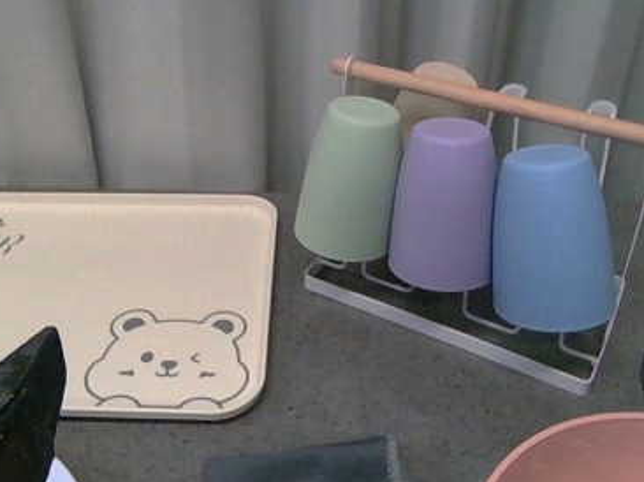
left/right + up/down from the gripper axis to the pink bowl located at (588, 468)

14.1 cm right, then 22.0 cm down.

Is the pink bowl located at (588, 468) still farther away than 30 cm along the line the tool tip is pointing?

No.

